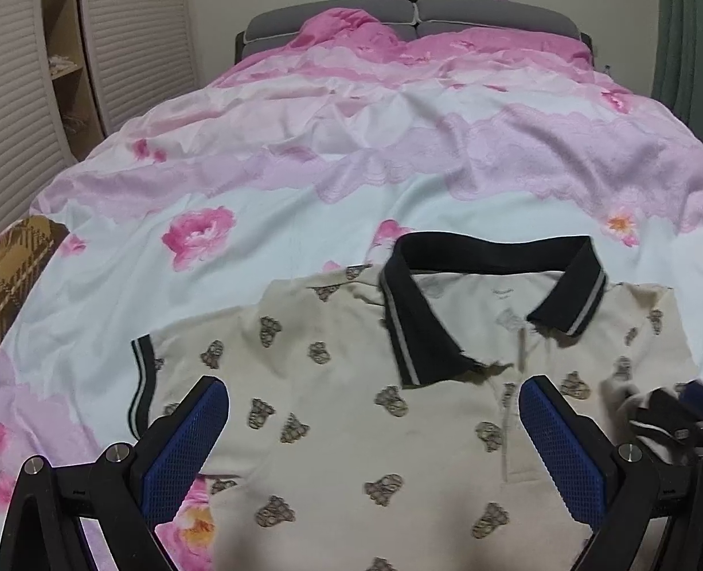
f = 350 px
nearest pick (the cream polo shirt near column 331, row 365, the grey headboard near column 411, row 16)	The cream polo shirt.
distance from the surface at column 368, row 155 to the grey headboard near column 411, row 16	155.6 cm.
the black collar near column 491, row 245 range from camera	26.1 cm.
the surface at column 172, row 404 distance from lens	19.5 cm.
